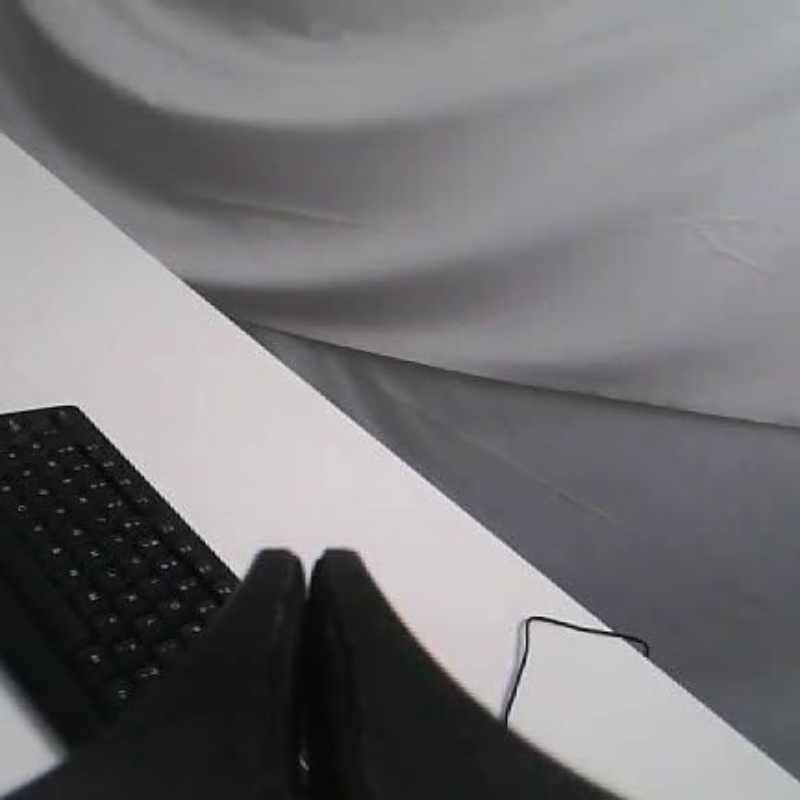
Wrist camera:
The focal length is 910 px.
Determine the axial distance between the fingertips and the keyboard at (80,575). Approximately 331 mm.
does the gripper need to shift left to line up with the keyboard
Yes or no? Yes.
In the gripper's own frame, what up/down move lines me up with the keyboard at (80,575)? Down by 183 mm.
